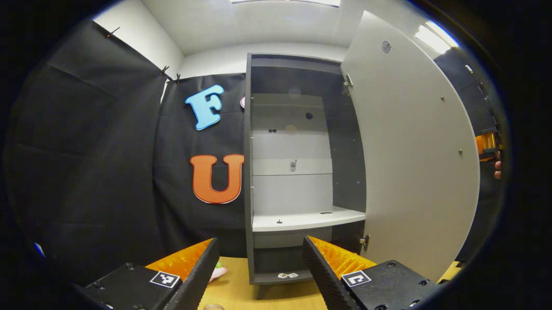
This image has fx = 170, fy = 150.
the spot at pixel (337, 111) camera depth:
24 inches.
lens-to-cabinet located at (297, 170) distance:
26 inches.
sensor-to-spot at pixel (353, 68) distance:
17 inches.
